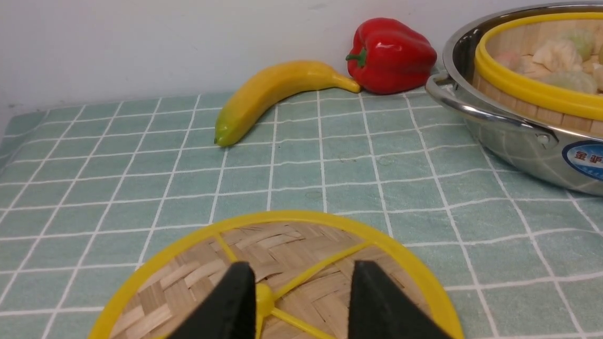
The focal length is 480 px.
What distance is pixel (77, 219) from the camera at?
40.5 cm
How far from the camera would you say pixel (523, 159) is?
37.0 cm
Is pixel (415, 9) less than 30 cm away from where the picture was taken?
no
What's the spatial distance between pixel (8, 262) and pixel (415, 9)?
46.6 cm
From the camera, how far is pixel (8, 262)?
36.9 cm
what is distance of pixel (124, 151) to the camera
48.8 cm
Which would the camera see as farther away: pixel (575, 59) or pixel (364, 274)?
pixel (575, 59)
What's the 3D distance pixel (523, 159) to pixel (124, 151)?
37.1 cm
